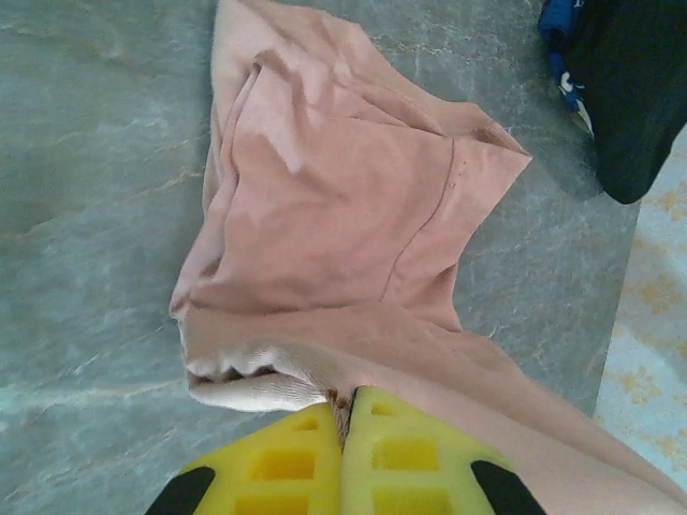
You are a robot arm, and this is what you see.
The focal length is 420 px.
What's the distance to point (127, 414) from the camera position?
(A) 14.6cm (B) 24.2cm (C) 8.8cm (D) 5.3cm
(B)

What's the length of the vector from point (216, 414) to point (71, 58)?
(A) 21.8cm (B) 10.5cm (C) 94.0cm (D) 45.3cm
(A)

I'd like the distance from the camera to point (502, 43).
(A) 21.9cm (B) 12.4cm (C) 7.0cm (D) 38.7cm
(D)

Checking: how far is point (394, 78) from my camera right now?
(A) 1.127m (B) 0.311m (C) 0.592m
(B)

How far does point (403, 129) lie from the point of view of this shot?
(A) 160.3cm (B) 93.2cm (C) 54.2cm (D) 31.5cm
(D)

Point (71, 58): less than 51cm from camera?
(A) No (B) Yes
(B)

